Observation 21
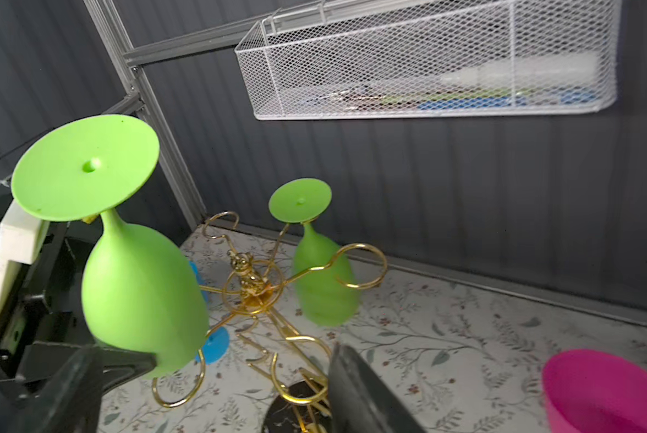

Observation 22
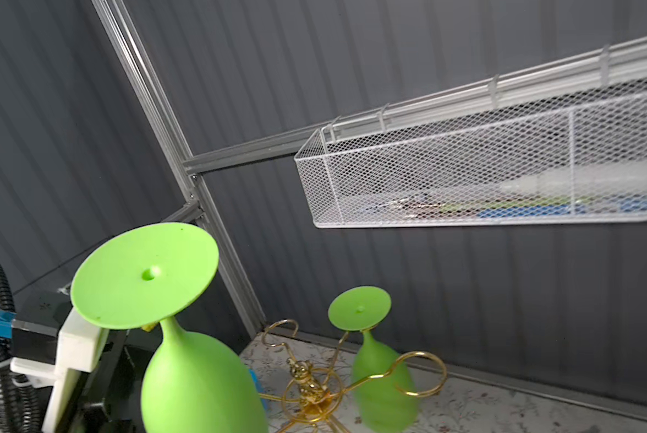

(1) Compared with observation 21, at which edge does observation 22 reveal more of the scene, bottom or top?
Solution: top
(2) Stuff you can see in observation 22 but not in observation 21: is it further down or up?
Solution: up
